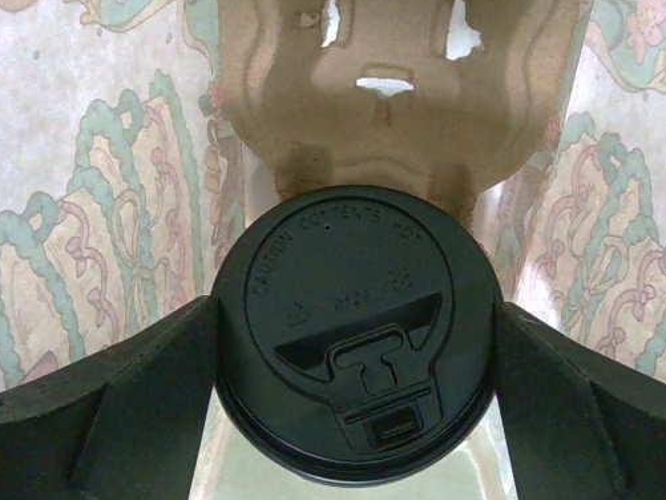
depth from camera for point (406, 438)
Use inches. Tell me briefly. The camera is 5 inches from point (406, 438).
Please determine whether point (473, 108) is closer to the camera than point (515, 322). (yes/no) No.
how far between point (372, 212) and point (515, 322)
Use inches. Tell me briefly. Approximately 2 inches.
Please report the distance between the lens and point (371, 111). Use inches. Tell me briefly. It's 6 inches away.
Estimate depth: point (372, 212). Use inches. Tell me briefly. Depth: 6 inches.
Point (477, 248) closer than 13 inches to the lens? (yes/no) Yes.
